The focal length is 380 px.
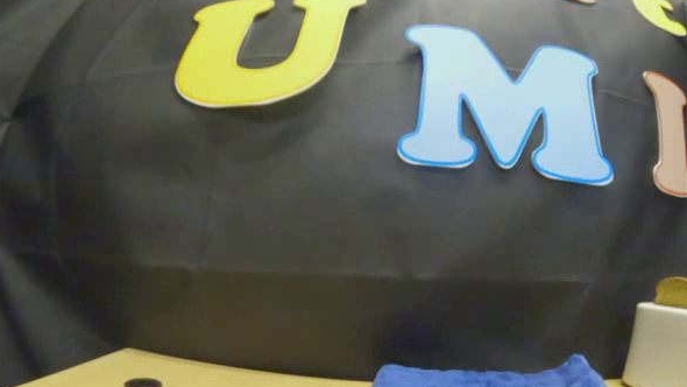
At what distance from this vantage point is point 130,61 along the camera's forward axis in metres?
0.674

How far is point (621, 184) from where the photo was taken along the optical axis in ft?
1.766

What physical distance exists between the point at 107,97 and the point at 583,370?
3.387ft

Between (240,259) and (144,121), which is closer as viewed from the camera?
(240,259)

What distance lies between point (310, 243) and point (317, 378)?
0.813ft

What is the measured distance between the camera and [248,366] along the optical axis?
0.542 meters

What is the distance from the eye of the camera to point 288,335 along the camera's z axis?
53.7 cm

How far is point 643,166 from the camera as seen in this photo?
0.544m

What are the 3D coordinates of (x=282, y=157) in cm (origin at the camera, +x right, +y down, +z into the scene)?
(-9.8, -6.7, 59.4)

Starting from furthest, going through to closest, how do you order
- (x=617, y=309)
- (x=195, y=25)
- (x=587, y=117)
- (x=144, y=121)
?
1. (x=195, y=25)
2. (x=144, y=121)
3. (x=587, y=117)
4. (x=617, y=309)

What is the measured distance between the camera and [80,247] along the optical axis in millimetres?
578

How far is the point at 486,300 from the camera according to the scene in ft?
1.689

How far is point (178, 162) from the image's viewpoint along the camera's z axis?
23.85 inches

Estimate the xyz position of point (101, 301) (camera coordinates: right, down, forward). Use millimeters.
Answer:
(-465, 193, 569)

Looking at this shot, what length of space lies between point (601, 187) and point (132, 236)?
2.703 ft

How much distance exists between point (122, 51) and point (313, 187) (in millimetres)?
609

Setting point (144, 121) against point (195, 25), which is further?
point (195, 25)

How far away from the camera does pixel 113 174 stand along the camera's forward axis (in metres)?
0.604

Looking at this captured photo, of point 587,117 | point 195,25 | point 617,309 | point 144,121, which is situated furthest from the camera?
point 195,25

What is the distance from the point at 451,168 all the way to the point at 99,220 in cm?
62.6

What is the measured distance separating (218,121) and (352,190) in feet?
0.909

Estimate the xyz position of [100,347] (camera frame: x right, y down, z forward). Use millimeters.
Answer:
(-498, 300, 563)

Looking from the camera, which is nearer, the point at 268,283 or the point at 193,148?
the point at 268,283
